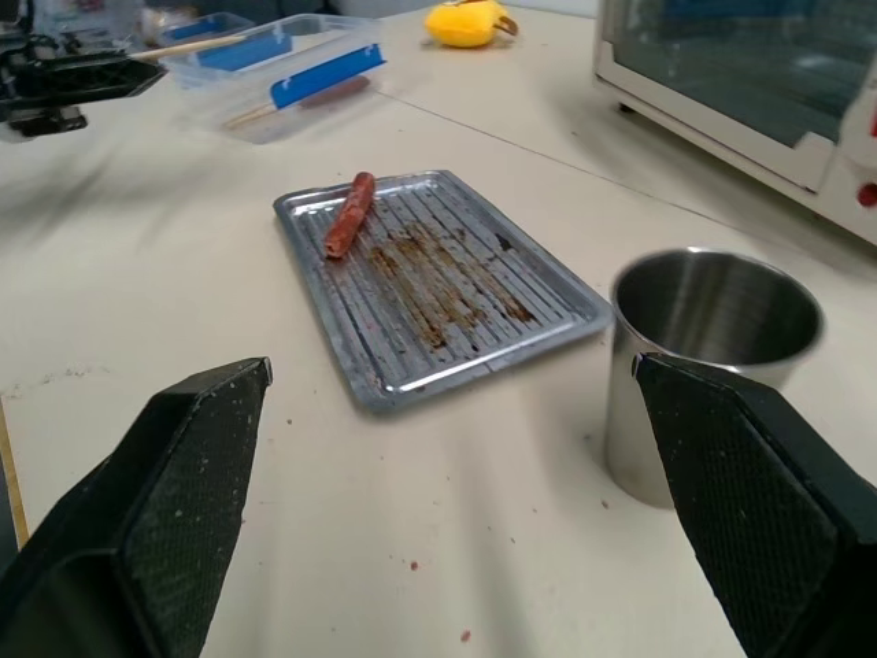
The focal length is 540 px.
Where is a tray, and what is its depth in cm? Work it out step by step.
Position in the image: (443, 295)
Edges: (316, 312), (522, 232)
Apparent size = √((522 - 316)² + (312 - 232)²) = 221 px
Actual size ≈ 14.0 cm
Distance from the camera = focal length · actual size / apparent size = 540 · 14.0 / 221 = 34.2 cm
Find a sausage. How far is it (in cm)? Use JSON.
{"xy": [351, 215], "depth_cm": 35.8}
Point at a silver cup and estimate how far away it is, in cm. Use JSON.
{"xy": [717, 309], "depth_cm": 20.0}
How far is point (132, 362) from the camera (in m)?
0.286
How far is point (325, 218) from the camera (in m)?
0.380
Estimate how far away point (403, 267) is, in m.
0.338
